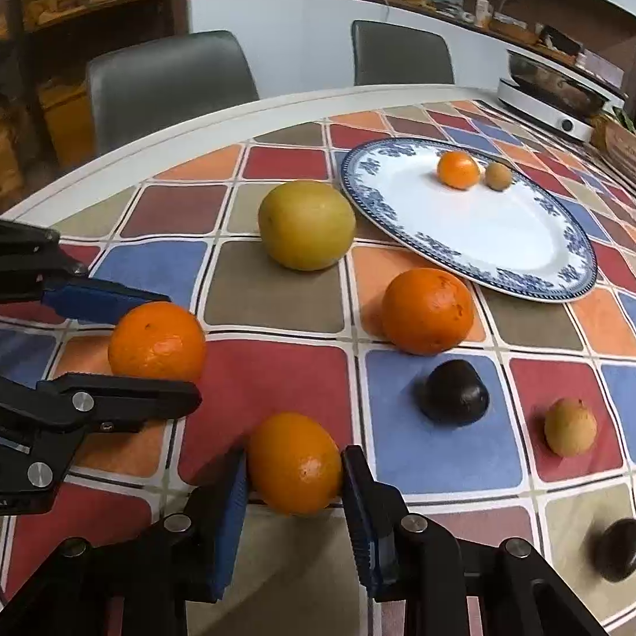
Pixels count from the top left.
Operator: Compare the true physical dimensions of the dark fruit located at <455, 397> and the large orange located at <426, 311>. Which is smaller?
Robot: the dark fruit
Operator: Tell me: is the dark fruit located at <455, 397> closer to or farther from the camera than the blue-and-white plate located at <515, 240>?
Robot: closer
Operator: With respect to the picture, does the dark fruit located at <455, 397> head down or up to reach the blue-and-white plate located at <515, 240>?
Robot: up
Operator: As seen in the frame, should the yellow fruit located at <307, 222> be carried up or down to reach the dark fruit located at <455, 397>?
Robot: down
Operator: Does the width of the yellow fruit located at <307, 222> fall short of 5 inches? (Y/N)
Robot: Y
